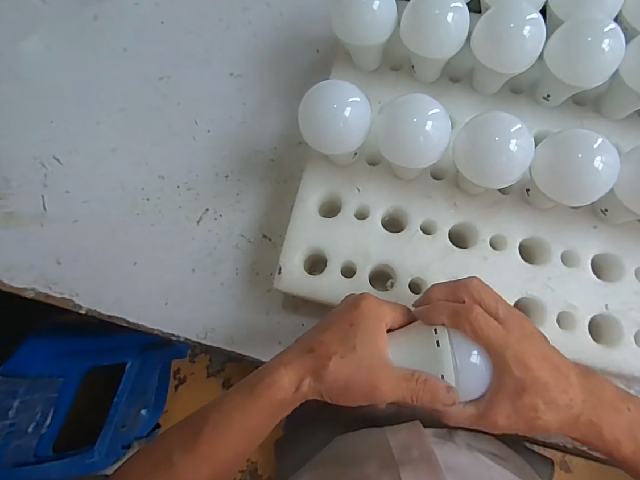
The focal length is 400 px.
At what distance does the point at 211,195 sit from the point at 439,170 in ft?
0.907

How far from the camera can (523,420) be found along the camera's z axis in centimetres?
28.4

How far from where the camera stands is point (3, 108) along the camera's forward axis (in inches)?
22.07

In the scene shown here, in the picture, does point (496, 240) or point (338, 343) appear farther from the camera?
point (496, 240)

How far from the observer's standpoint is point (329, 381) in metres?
0.276

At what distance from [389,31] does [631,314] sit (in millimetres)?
356

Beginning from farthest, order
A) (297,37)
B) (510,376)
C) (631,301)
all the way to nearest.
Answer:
(297,37) → (631,301) → (510,376)

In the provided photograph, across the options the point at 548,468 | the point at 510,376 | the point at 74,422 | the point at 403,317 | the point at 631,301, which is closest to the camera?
the point at 510,376

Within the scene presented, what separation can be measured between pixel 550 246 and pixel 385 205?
0.550ft

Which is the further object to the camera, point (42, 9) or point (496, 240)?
point (42, 9)

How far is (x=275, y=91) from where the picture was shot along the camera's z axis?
1.757 feet

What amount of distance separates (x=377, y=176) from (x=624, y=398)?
27.7 centimetres

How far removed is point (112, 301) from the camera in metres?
0.479

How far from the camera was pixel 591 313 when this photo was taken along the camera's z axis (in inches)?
14.55

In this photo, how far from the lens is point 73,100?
553mm

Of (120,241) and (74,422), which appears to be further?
(74,422)

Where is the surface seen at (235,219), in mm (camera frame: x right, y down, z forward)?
(-101, -27, 495)

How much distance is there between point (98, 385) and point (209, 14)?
0.752m

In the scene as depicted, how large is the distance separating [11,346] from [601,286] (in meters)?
0.732

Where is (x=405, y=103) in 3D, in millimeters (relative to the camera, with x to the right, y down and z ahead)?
(74, -117, 332)

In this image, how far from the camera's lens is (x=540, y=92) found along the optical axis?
414 millimetres

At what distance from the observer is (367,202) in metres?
0.408

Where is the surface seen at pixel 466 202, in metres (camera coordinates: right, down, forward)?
(0.151, -0.039, 0.400)
